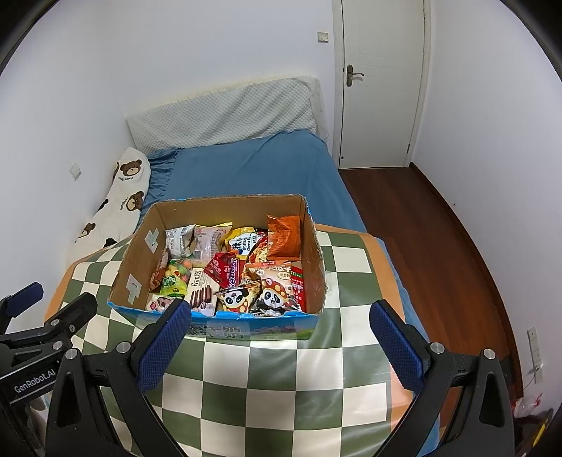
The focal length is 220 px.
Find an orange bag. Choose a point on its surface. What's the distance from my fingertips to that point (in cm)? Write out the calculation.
Where the fingertips would meet: pixel (281, 295), depth ≈ 12.9 cm
Orange bag: pixel (283, 230), depth ≈ 39.9 cm
Ahead = object depth − fingertip depth = 39.9 − 12.9 = 27.0 cm
Right of the fingertips ≈ 0.7 cm
Down from the fingertips ≈ -4.5 cm
Distance = √(ahead² + right² + down²) = √(27.0² + 0.7² + (-4.5)²) = 27.4 cm
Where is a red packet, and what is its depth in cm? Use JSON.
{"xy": [217, 269], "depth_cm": 35.7}
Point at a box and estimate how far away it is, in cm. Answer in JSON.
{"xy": [250, 210], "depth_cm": 43.3}
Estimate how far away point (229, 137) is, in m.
1.45
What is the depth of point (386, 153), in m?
1.76
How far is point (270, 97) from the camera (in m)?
1.26
